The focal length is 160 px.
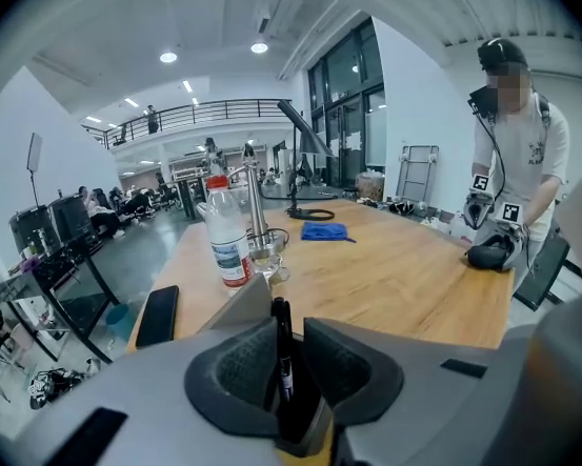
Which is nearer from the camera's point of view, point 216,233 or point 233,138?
point 216,233

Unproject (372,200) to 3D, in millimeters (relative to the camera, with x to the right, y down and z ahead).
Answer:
(1599, -659, 2933)

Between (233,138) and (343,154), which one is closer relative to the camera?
(343,154)

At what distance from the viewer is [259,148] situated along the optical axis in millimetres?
4961

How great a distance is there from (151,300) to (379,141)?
4.13 meters

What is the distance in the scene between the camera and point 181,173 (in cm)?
415.5

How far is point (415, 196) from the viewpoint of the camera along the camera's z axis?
2277 millimetres

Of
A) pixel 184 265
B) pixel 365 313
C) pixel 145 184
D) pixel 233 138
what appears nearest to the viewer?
pixel 365 313

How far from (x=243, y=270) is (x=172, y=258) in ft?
1.18

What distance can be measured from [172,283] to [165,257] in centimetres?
157.1

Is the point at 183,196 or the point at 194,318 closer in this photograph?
the point at 194,318

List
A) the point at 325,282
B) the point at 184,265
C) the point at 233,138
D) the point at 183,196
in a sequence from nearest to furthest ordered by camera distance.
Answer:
the point at 325,282 → the point at 184,265 → the point at 183,196 → the point at 233,138

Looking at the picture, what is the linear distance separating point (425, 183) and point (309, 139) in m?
2.57

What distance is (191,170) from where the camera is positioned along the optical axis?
425.5 cm

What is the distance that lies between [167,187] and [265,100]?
397.1 cm

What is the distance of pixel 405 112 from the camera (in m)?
2.02

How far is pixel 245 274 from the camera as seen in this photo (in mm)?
270

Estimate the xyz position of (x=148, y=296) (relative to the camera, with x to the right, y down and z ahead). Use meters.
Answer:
(-0.322, 0.139, 0.271)

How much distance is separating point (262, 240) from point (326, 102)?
5172 millimetres

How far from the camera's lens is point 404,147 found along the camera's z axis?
7.421 feet

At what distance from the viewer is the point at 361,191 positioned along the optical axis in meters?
3.37

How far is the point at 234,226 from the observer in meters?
0.24

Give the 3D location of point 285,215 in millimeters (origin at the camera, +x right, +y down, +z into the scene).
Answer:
(-26, -90, 788)
